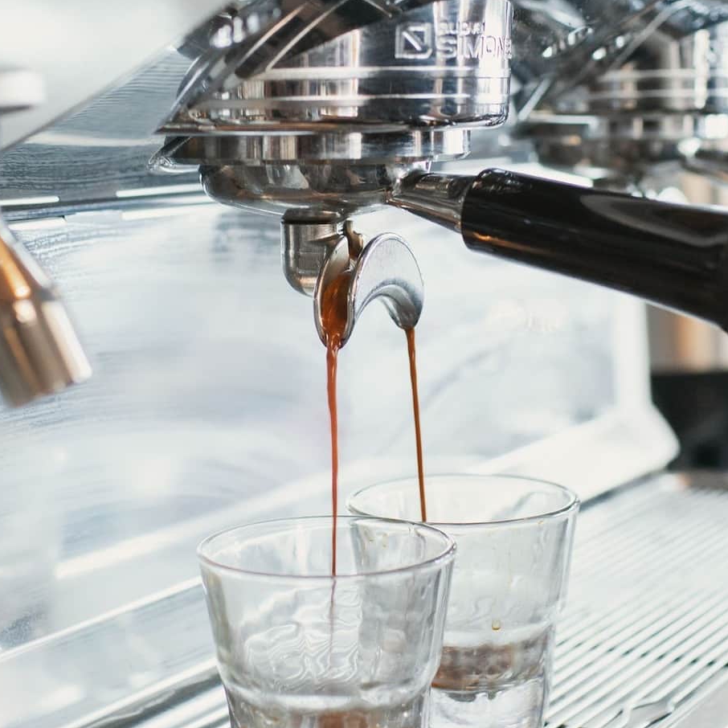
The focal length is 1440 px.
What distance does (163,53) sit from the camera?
0.39 meters

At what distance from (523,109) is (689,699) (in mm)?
255

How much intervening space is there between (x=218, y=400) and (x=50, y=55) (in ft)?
1.01

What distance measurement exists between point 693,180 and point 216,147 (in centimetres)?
71

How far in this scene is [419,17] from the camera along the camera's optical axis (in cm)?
43

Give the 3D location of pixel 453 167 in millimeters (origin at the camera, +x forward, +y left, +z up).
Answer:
(716, -44, 98)

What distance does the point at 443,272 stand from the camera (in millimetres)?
780

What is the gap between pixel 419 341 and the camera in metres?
0.77

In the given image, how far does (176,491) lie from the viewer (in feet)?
1.99

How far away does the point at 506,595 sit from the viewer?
0.53 metres

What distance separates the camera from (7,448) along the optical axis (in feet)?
1.74

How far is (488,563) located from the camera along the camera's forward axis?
0.53 m

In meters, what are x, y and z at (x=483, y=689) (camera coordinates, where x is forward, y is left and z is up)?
(0.53, -0.04, -0.12)

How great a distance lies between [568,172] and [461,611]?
0.28 meters

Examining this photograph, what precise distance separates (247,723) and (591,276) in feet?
0.59

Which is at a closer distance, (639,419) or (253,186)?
(253,186)

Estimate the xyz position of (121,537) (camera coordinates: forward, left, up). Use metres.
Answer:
(0.58, 0.10, -0.07)

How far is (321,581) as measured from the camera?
437mm

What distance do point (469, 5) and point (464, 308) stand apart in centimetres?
36

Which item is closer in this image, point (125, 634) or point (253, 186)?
point (253, 186)

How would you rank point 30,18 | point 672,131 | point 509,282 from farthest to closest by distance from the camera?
point 509,282, point 672,131, point 30,18

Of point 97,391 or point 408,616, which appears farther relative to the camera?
point 97,391

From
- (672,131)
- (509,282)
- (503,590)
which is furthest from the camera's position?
(509,282)
